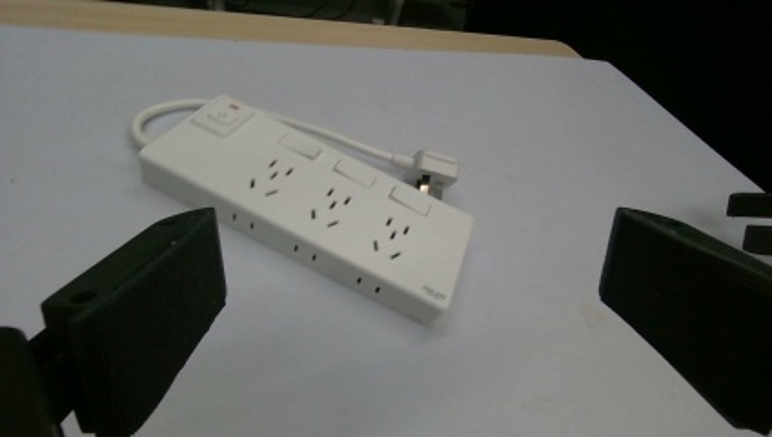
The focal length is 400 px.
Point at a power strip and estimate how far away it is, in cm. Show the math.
Pixel: (310, 206)
Endpoints: (168, 130), (458, 275)
Size in the image = √((458 − 168)² + (275 − 130)²) = 324 px
True size ≈ 21.1 cm
Distance from the camera = focal length × true size ÷ size in the image = 400 × 21.1 ÷ 324 = 26.0 cm
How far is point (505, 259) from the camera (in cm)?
30.5
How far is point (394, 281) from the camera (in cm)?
23.5
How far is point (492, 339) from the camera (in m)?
0.257
